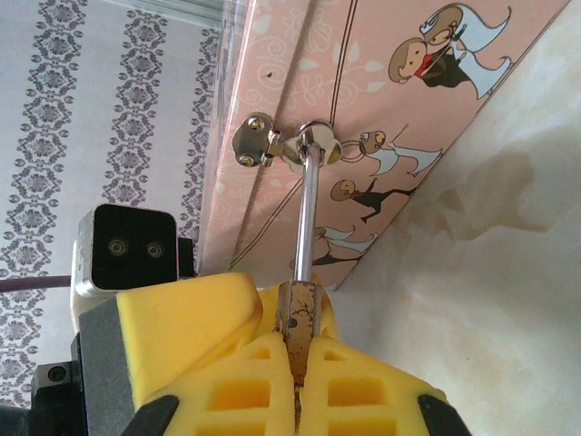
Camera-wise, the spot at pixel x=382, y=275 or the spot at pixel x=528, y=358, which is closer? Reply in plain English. Between the spot at pixel x=382, y=275 and the spot at pixel x=528, y=358, the lens is nearest to the spot at pixel x=528, y=358.
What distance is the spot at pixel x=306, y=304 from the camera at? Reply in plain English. The z-distance from the camera to the spot at pixel x=306, y=304 is 9.2 cm.
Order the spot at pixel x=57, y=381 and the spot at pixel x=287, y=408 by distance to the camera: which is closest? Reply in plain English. Of the two, the spot at pixel x=57, y=381 and the spot at pixel x=287, y=408, the one nearest the camera is the spot at pixel x=287, y=408.
